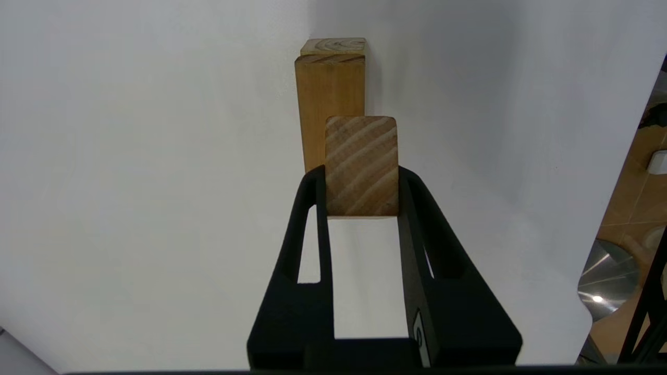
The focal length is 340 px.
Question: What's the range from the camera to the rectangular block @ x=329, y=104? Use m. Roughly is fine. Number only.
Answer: 0.15

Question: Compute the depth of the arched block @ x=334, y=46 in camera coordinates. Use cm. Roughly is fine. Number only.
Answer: 16

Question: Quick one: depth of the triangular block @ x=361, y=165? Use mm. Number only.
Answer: 113

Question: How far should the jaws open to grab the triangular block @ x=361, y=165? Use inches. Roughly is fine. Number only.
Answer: 1

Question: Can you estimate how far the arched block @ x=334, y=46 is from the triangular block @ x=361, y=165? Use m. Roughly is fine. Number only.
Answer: 0.07

